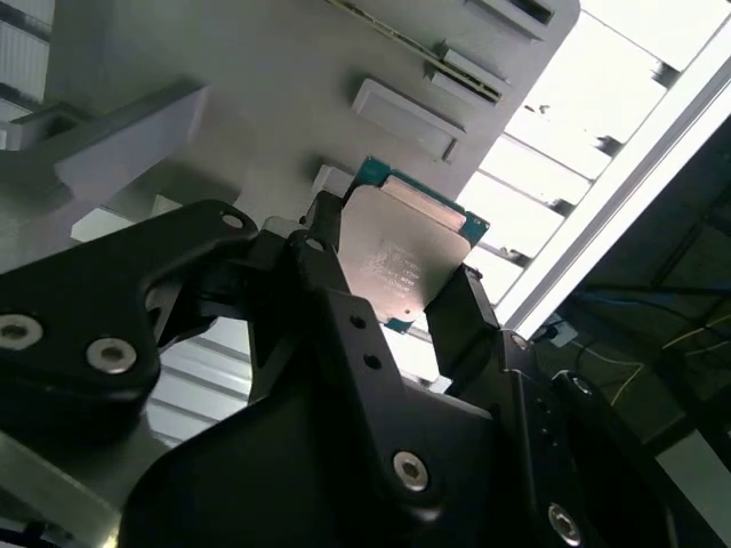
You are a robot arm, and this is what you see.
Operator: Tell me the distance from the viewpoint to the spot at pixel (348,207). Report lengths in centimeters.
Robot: about 13.6 cm
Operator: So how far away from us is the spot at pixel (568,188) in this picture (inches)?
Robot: about 10.0 in
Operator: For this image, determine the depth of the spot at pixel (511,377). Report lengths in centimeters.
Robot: about 9.9 cm
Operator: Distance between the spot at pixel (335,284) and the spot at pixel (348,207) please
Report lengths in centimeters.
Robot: about 4.6 cm
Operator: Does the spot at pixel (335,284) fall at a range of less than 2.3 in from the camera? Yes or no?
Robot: no
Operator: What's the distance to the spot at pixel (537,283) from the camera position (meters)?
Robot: about 0.288 m
